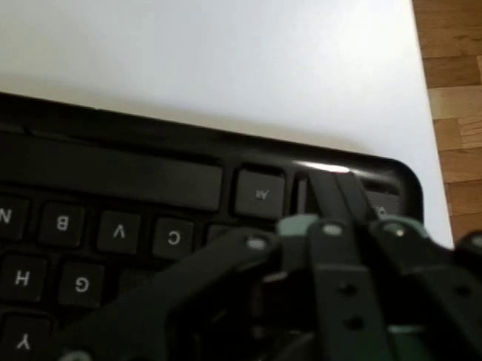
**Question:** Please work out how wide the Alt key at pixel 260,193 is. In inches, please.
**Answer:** 0.7 inches

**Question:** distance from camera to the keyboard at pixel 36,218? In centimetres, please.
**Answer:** 18.6 centimetres

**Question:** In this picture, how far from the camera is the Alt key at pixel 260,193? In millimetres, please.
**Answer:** 203 millimetres

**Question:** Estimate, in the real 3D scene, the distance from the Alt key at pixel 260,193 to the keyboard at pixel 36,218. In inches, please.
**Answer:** 3.1 inches

